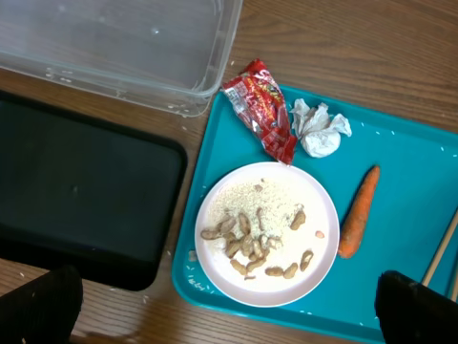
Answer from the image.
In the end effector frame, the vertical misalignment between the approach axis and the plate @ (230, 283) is 234 millimeters down.
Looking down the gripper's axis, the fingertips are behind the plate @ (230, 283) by 228 millimeters.
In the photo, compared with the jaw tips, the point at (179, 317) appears lower.
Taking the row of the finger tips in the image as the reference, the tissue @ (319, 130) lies above it.
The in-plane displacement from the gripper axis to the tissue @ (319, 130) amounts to 112 millimeters to the right and 52 millimeters down.
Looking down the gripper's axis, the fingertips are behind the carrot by 254 millimeters.
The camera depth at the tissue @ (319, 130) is 390 millimeters.
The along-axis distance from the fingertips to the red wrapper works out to 319 millimeters.
